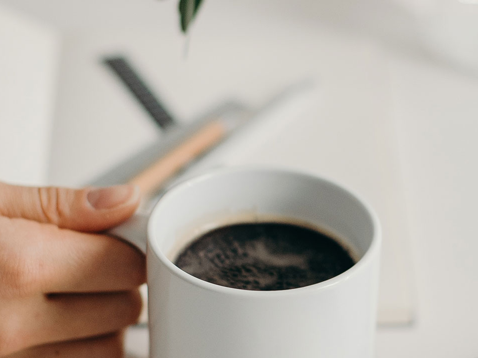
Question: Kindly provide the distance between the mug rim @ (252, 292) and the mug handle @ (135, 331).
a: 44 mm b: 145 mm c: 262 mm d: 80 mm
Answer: b

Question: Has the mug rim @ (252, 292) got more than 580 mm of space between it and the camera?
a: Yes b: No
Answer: b

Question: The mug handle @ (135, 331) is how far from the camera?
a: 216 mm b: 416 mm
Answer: b

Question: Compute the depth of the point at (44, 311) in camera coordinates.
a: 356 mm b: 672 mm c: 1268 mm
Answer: a

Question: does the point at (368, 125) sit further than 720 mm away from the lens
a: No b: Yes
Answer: a

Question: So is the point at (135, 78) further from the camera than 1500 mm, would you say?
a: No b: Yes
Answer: a

